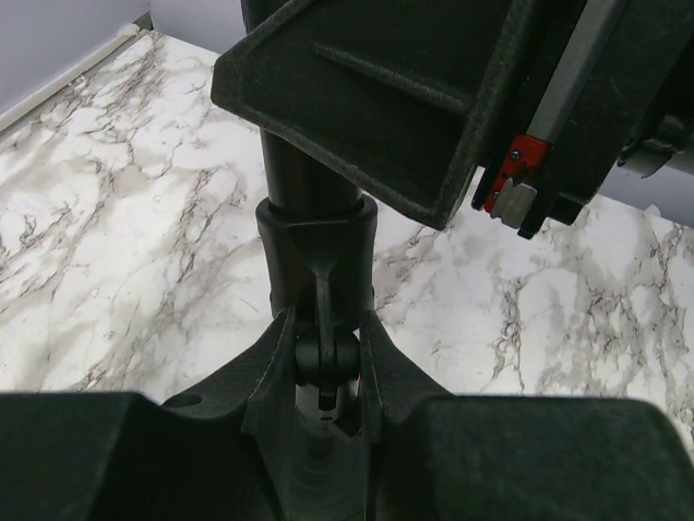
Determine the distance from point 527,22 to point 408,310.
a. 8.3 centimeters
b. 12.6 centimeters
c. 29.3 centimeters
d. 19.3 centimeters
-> c
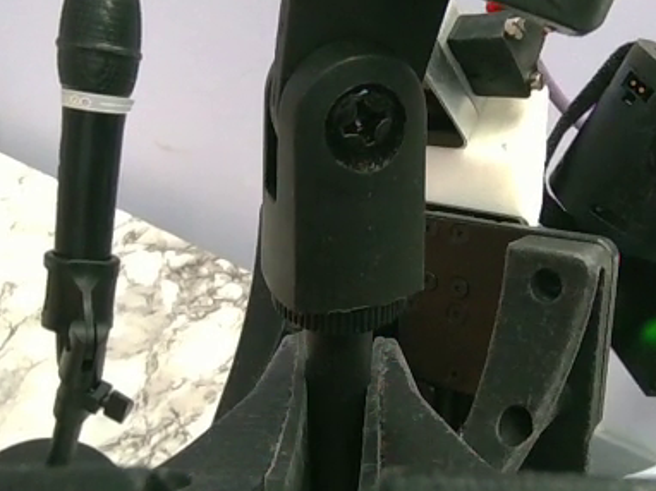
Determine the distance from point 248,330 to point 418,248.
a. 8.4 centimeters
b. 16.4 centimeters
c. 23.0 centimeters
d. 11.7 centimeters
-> d
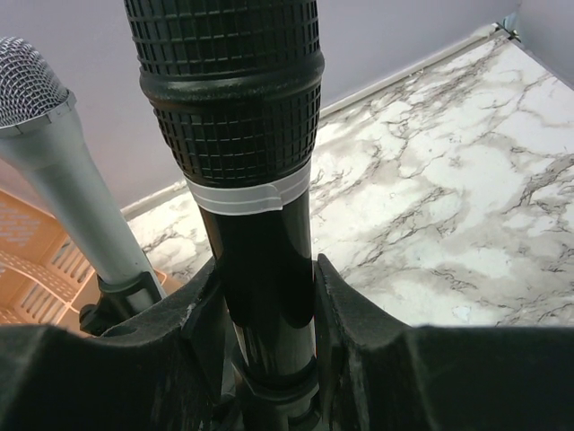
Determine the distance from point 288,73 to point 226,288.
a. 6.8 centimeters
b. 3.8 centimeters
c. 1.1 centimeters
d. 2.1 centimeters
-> a
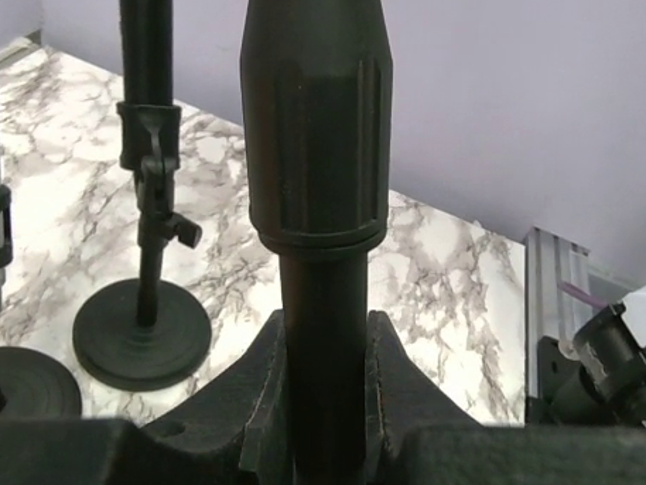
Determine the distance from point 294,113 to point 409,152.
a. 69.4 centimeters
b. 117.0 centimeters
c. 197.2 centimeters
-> a
